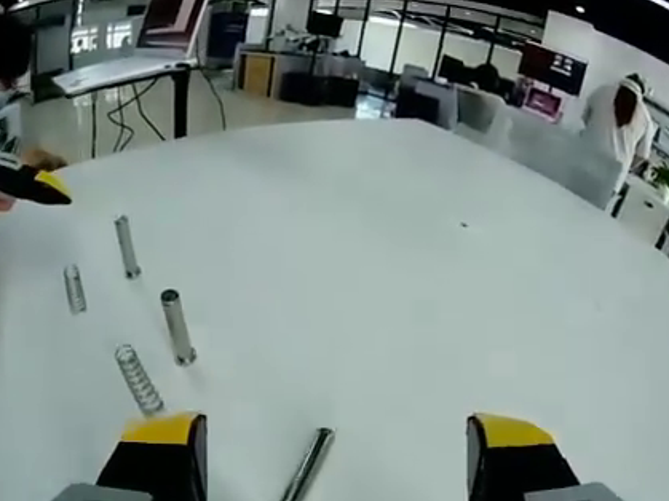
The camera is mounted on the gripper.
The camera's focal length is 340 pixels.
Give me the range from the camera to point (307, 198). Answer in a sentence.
The estimated depth of point (307, 198) from the camera is 50.1 centimeters.
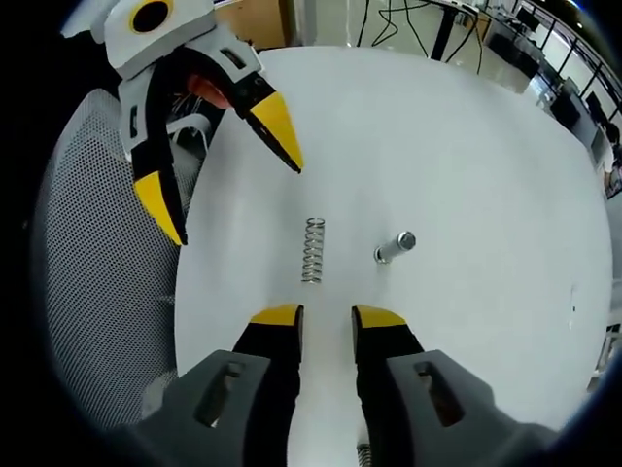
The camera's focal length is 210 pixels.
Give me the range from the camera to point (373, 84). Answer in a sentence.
The estimated depth of point (373, 84) from the camera is 25.4 centimeters.
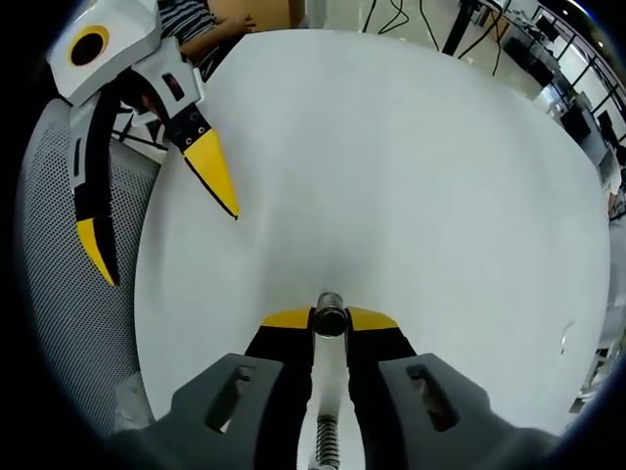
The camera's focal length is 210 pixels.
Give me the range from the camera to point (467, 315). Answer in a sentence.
The estimated depth of point (467, 315) from the camera is 13.2 centimeters.
